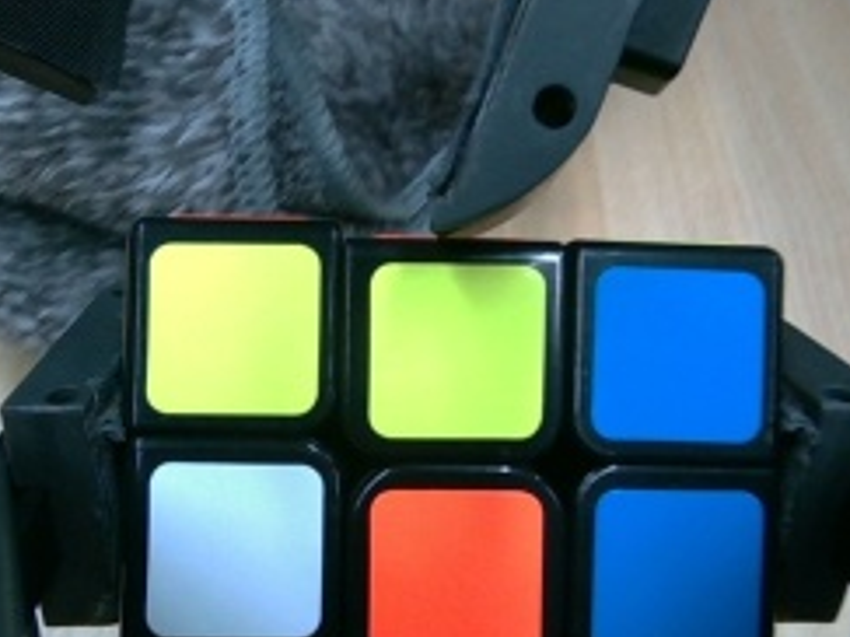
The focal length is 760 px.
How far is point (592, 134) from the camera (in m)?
0.183
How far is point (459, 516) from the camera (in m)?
0.057
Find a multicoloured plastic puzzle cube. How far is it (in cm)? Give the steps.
Position in the image: (456, 474)
Opposite edges: (130, 489), (770, 507)
Apparent size = sqrt((770 - 130)^2 + (507 - 489)^2) = 640 px
Actual size ≈ 4.9 cm
Distance = focal length * actual size / apparent size = 760 * 4.9 / 640 = 5.8 cm
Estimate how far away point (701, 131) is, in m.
0.185
